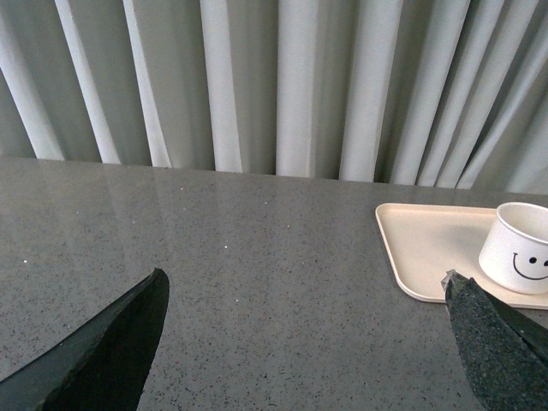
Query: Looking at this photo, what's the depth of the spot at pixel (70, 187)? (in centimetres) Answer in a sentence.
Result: In this image, the depth of the spot at pixel (70, 187) is roughly 65.1 cm.
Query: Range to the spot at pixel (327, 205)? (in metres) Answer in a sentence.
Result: Seen from the camera, the spot at pixel (327, 205) lies at a depth of 0.608 m.
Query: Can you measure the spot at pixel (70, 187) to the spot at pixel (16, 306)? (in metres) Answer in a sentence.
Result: The vector from the spot at pixel (70, 187) to the spot at pixel (16, 306) has a length of 0.312 m.
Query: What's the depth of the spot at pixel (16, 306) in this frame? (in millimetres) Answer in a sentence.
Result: Relative to the camera, the spot at pixel (16, 306) sits at a depth of 395 mm.
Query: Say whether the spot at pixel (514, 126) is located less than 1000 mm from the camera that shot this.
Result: yes
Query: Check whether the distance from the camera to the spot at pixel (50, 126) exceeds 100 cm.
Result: no
